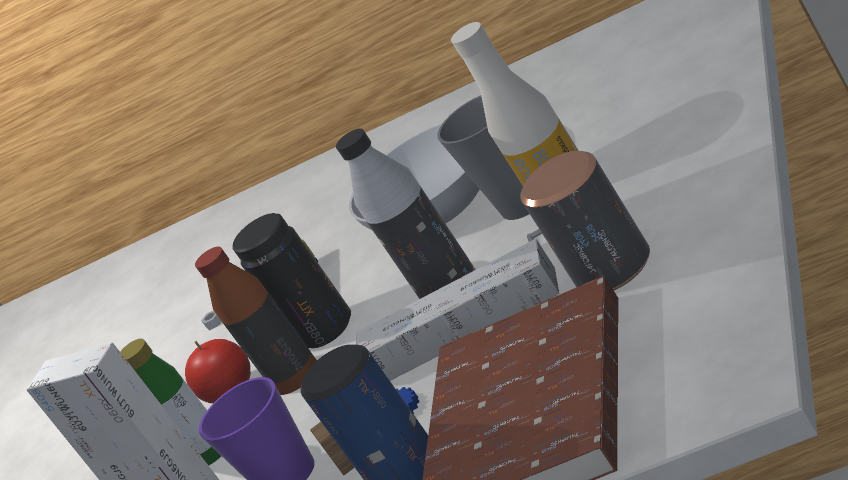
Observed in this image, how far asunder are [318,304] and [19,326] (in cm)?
61.3

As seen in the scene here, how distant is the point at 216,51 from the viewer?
240.7 cm

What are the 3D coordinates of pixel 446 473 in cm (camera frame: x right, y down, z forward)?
(1.8, 18.8, 170.0)

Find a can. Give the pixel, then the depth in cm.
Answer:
(585,220), 180.3 cm

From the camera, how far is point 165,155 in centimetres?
248.8

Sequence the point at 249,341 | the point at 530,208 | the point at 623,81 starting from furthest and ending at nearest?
the point at 623,81 > the point at 249,341 > the point at 530,208

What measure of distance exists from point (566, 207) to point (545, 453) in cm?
24.6

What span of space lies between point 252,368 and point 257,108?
0.449 meters

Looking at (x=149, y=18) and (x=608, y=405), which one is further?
(x=149, y=18)

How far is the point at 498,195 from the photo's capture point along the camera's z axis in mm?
2028

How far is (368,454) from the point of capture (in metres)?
1.736

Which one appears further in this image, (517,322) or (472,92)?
(472,92)

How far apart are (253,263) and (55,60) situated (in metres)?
0.553

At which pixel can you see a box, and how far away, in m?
[460,309], 1.891 m

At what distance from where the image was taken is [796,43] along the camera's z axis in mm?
2337

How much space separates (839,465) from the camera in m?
2.645

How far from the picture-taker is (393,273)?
209.3cm

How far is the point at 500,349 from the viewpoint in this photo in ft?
5.938

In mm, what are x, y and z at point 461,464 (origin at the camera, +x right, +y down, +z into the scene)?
(30, 181, 1699)
